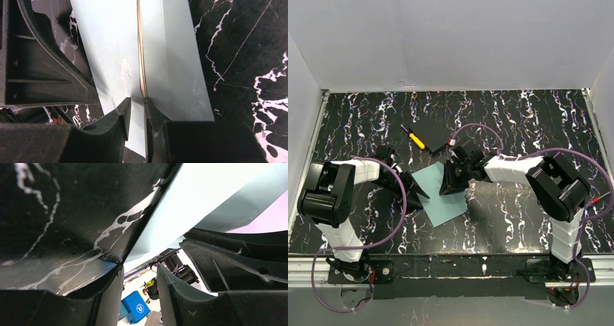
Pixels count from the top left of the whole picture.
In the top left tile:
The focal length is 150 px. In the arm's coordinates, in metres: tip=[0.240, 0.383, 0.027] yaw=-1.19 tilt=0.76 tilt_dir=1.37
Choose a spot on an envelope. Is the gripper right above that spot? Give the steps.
Envelope: at (105, 51)
Spot straight below the gripper: (141, 96)
Gap right in the image ≈ -0.048 m
Gap up in the image ≈ 0.041 m
Image right, in the arm's axes = (cos(yaw), sin(yaw)) = (cos(-1.19), sin(-1.19)) = (0.372, -0.928)
Image up, in the arm's axes = (-sin(yaw), cos(yaw)) = (0.928, 0.372)
Move = gap right × image right + gap up × image up = -0.048 × (0.372, -0.928) + 0.041 × (0.928, 0.372) = (0.020, 0.060) m
Target = tip + move = (0.240, 0.383) + (0.020, 0.060) = (0.260, 0.443) m
Length of the move = √(0.020² + 0.060²) = 0.063 m
Lined up (within 0.02 m)? 0.063 ≥ 0.02, so no
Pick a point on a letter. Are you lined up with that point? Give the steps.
Letter: at (140, 51)
Spot straight below the gripper: (141, 96)
Gap right in the image ≈ -0.001 m
Gap up in the image ≈ 0.049 m
Image right, in the arm's axes = (cos(yaw), sin(yaw)) = (cos(-1.19), sin(-1.19)) = (0.372, -0.928)
Image up, in the arm's axes = (-sin(yaw), cos(yaw)) = (0.928, 0.372)
Move = gap right × image right + gap up × image up = -0.001 × (0.372, -0.928) + 0.049 × (0.928, 0.372) = (0.045, 0.019) m
Target = tip + move = (0.240, 0.383) + (0.045, 0.019) = (0.285, 0.402) m
Length of the move = √(0.045² + 0.019²) = 0.049 m
Lined up (within 0.02 m)? 0.049 ≥ 0.02, so no
